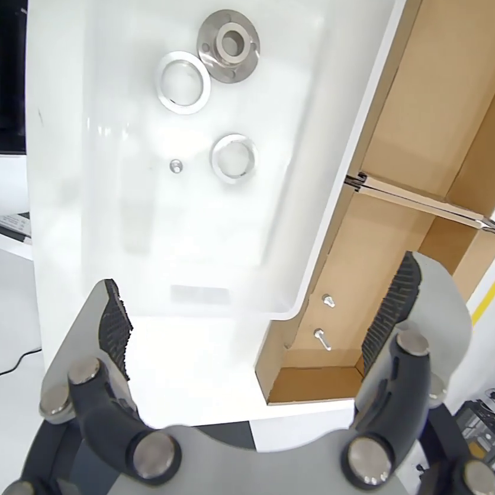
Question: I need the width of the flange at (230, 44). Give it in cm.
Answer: 5.4

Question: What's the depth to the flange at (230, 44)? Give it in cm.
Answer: 24.4

